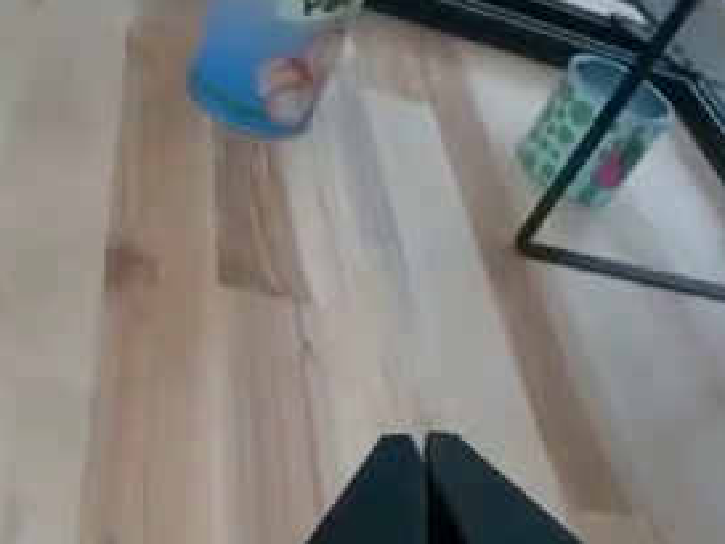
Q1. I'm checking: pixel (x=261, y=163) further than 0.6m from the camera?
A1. no

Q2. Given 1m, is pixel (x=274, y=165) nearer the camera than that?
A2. yes

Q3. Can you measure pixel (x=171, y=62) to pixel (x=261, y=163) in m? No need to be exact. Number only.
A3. 0.08

